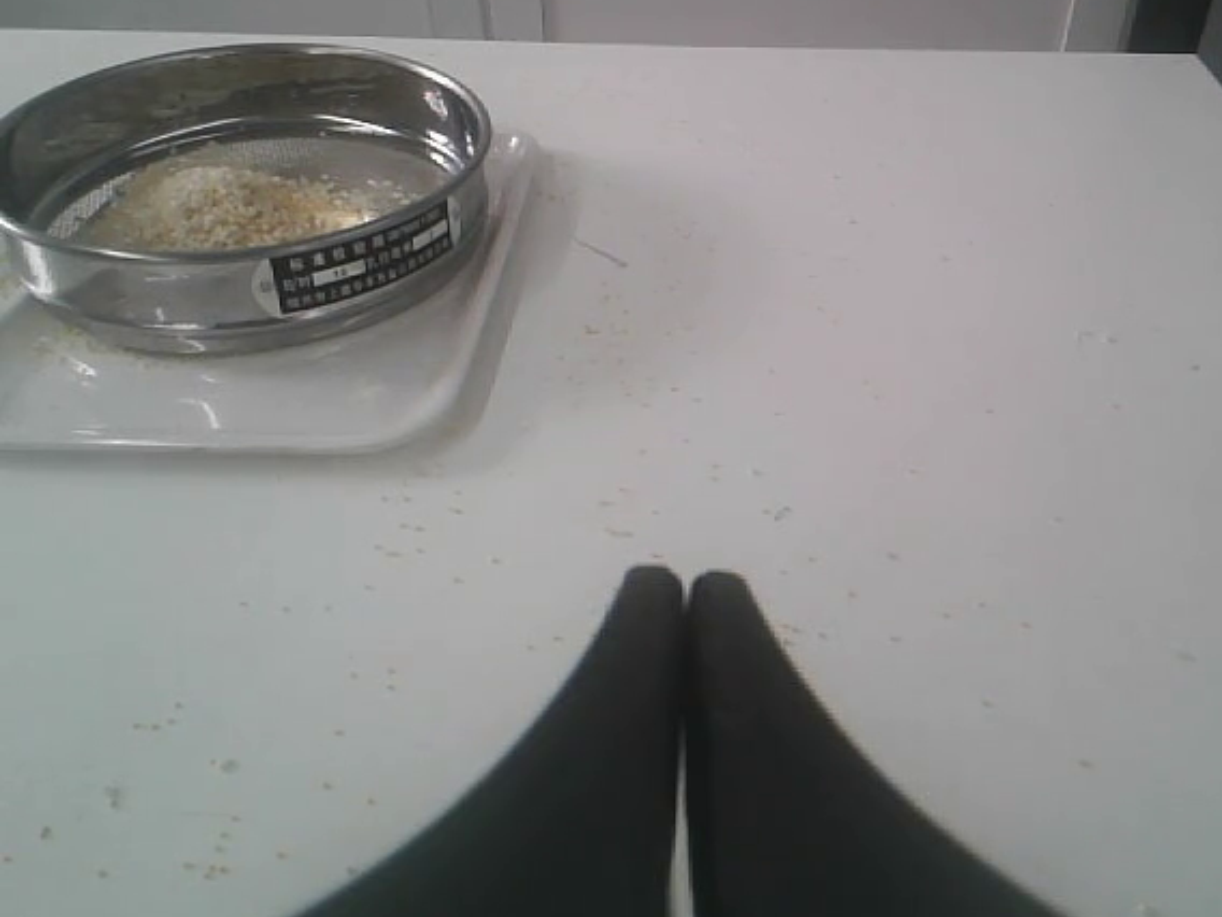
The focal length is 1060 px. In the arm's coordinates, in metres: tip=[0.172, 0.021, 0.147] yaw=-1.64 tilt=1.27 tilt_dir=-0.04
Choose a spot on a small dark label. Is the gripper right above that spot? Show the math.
Small dark label: at (362, 252)
Spot straight below the gripper: below the image
Error right in the image ≈ -0.131 m
Error up in the image ≈ 0.280 m
Image right, in the arm's axes = (cos(yaw), sin(yaw)) = (cos(-1.64), sin(-1.64)) = (-0.069, -0.998)
Image up, in the arm's axes = (-sin(yaw), cos(yaw)) = (0.998, -0.069)
Move = error right × image right + error up × image up = -0.131 × (-0.069, -0.998) + 0.280 × (0.998, -0.069) = (0.288, 0.111) m
Goal = tip + move = (0.172, 0.021) + (0.288, 0.111) = (0.460, 0.132) m
Length of the move = √(0.288² + 0.111²) = 0.309 m
Lined up (within 0.02 m)? 0.309 ≥ 0.02, so no
